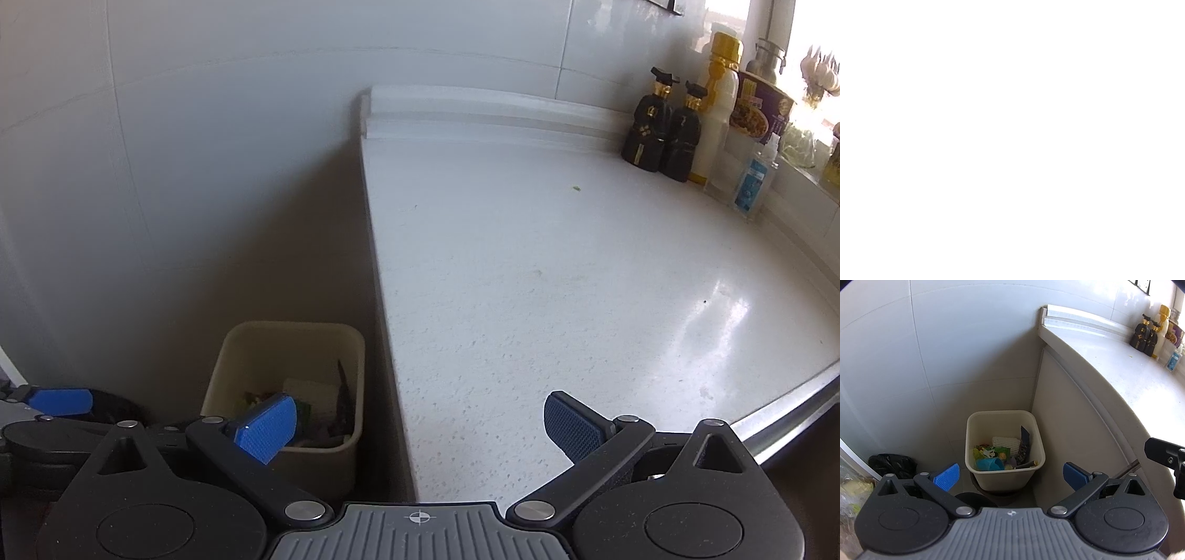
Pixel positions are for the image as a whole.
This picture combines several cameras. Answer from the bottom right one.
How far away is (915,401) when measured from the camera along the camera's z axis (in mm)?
352

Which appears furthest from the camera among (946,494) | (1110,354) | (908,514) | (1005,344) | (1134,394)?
(1005,344)

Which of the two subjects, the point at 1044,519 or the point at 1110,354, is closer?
the point at 1044,519

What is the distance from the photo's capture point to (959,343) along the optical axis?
282mm

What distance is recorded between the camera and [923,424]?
416 mm

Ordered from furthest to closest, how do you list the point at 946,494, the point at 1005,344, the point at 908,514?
the point at 1005,344 → the point at 946,494 → the point at 908,514

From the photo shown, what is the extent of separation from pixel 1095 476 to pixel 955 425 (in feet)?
1.444

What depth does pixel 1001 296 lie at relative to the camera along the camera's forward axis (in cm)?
22.5

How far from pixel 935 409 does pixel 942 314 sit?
0.825 ft

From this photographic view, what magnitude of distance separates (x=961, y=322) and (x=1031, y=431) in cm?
33.5

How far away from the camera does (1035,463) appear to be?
41.5cm

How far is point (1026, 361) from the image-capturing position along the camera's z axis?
36.5 cm

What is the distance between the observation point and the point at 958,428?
47.5 cm

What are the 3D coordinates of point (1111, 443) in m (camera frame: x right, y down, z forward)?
(0.145, 0.025, 0.198)

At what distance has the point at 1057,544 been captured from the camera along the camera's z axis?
0.041 m

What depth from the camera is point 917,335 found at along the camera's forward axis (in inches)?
9.27

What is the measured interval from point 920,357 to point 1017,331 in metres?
0.215

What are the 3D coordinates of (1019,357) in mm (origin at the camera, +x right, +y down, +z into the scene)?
(17, -163, 353)

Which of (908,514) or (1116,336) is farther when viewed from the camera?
(1116,336)

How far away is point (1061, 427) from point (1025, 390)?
6.29 inches

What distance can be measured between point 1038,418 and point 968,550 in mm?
427

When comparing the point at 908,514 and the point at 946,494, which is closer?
the point at 908,514

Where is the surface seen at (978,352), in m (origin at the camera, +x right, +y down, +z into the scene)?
(-0.074, -0.162, 0.313)
